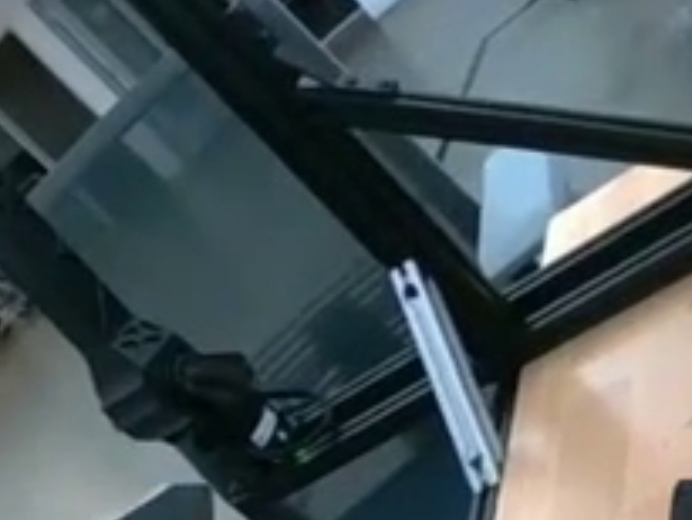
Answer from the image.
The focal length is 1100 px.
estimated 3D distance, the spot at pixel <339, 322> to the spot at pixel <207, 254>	19 centimeters.
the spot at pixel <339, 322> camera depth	136 centimeters.
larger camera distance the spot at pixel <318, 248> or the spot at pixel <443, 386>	The spot at pixel <318, 248>.
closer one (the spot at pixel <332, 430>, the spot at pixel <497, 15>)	The spot at pixel <332, 430>.
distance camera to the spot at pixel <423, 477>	134 centimeters.
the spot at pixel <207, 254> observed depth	137 centimeters.
